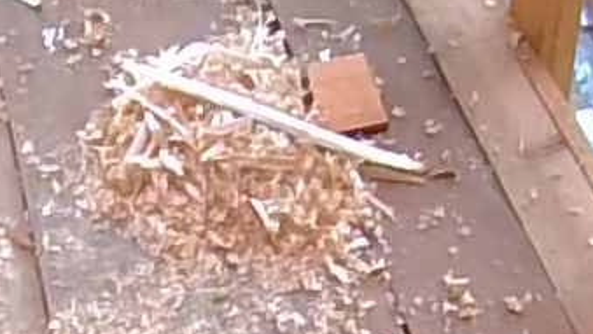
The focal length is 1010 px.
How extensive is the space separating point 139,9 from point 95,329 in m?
0.265

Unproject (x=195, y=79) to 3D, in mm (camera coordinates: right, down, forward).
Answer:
(-69, -59, 686)

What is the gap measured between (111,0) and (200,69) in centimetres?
11.8

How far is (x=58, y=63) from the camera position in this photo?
28.77 inches

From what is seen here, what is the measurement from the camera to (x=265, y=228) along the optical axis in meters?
0.625

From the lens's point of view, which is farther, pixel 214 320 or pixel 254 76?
pixel 254 76

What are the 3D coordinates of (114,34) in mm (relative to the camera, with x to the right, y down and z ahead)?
(-133, -97, 743)

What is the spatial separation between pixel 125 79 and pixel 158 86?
0.036 m

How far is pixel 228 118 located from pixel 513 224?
19.6 cm

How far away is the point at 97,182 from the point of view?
2.168 feet

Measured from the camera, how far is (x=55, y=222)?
651 mm

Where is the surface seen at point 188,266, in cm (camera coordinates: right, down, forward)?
(-6.7, 6.2, 62.4)

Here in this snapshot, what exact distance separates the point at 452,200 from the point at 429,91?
92 millimetres

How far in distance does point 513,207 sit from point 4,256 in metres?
0.325

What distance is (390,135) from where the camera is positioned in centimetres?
67.2

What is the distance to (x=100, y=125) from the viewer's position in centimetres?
68.5

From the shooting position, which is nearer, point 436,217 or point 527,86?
point 436,217

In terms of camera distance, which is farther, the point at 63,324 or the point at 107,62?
the point at 107,62

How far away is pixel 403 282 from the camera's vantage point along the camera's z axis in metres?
0.611

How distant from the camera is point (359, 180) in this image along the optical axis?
0.646m

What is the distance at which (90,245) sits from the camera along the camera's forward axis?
0.638 m
